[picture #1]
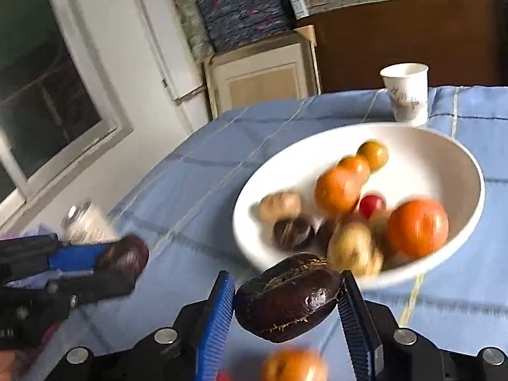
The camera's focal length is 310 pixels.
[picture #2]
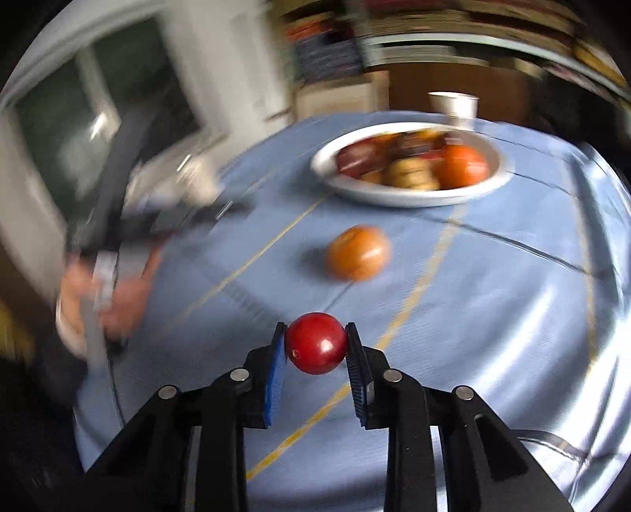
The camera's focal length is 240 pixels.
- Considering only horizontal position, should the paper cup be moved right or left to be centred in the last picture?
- Left
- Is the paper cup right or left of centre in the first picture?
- Right
